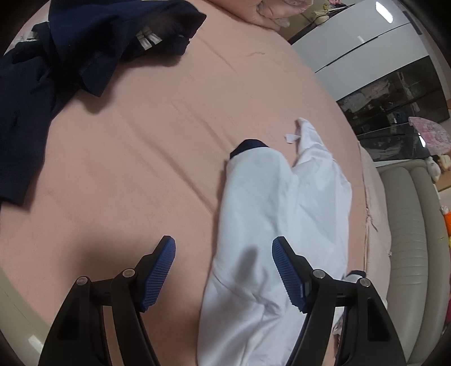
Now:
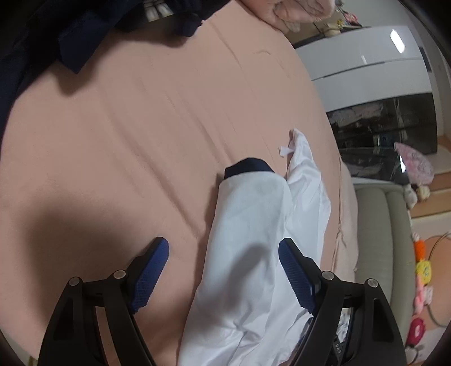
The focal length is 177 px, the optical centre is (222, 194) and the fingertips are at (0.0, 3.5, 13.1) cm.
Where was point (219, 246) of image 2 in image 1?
[229, 215]
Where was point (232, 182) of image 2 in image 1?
[234, 160]
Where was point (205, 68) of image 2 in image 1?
[201, 78]
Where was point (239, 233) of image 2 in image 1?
[245, 201]
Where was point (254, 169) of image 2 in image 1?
[251, 147]
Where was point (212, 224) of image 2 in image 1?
[222, 198]
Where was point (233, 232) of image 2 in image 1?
[240, 201]
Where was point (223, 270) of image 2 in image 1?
[235, 237]
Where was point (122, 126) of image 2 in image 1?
[140, 131]
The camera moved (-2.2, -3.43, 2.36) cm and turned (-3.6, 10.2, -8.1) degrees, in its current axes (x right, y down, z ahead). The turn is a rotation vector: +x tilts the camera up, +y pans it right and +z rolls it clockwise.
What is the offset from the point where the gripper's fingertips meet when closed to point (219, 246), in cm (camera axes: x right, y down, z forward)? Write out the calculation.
Same point in image 1: (229, 215)
Lens distortion: small
Corrected for the turn = (229, 215) rotated by (3.6, -10.2, 8.1) degrees = (195, 202)
Shift in y = 202 - 246 = -44 px
Pixels from centre = 202 - 194 = 8 px
Depth = (focal length * move down - pixels from centre * move ahead) / shift = (177 * (-3.43) - 8 * 2.36) / (-44) = (-607.11 - 18.88) / (-44) = -625.99 / (-44) = 14.2 cm
Right of the camera = (x - centre x) * depth / focal length = (219 - 222) * 14.2 / 177 = -0.2 cm
Down from the camera = (y - centre y) * depth / focal length = (246 - 194) * 14.2 / 177 = 4.2 cm
From the fingertips = (right, down, depth) - fingertips = (-0.2, 4.2, 14.2) - (0.0, 3.5, 13.1) = (-0.2, 0.7, 1.1) cm
Between the fingers? maybe
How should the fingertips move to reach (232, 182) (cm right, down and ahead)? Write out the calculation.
Same point in image 1: (234, 160)
Lens distortion: small
Corrected for the turn = (234, 160) rotated by (3.6, -10.2, 8.1) degrees = (208, 148)
Shift in y = 148 - 182 = -34 px
Pixels from centre = 148 - 194 = -46 px
Depth = (focal length * move down - pixels from centre * move ahead) / shift = (177 * (-3.43) - (-46) * 2.36) / (-34) = (-607.11 - (-108.56)) / (-34) = -498.55 / (-34) = 14.7 cm
Right of the camera = (x - centre x) * depth / focal length = (232 - 222) * 14.7 / 177 = 0.8 cm
Down from the camera = (y - centre y) * depth / focal length = (182 - 194) * 14.7 / 177 = -1.0 cm
From the fingertips = (right, down, depth) - fingertips = (0.8, -1.0, 14.7) - (0.0, 3.5, 13.1) = (0.8, -4.5, 1.6) cm
Between the fingers? no
